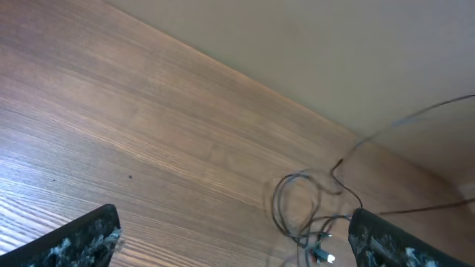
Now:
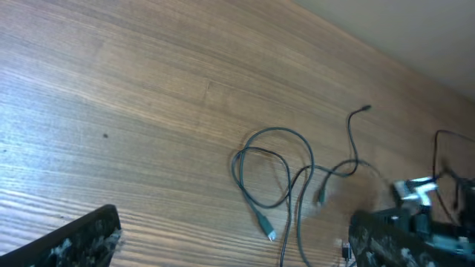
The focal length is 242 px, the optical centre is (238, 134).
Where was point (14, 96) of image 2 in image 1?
[69, 141]
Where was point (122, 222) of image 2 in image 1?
[135, 250]
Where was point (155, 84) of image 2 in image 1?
[172, 142]
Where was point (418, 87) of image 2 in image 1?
[388, 161]
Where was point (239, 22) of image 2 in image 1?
[237, 104]
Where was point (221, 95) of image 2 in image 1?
[223, 154]
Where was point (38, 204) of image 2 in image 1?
hidden
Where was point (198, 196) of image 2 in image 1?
[200, 234]
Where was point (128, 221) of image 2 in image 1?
[139, 250]
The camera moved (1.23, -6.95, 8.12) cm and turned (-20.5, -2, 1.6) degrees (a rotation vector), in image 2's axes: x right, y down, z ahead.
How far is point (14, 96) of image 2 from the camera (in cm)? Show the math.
In image 1: (69, 141)
Lens distortion: small
With the camera's turn undone = (69, 141) rotated by (20.5, 2, -1.6) degrees = (72, 57)
Disparity in x = 72 - 14 = 58 px
Pixels from centre = 72 - 238 = -166 px
Depth = (focal length * move right - pixels from centre * move ahead) / disparity = (242 * 1.23 - (-166) * 8.12) / 58 = (297.66 - (-1347.92)) / 58 = 1645.58 / 58 = 28.4 cm
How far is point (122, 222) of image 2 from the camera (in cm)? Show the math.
In image 1: (135, 250)
Lens distortion: small
With the camera's turn undone = (135, 250) rotated by (20.5, 2, -1.6) degrees = (156, 157)
Disparity in y = 157 - 222 = -65 px
Pixels from centre = 157 - 134 = 23 px
Depth = (focal length * move down - pixels from centre * move ahead) / disparity = (242 * (-6.95) - 23 * 8.12) / (-65) = (-1681.9 - 186.76) / (-65) = -1868.66 / (-65) = 28.7 cm
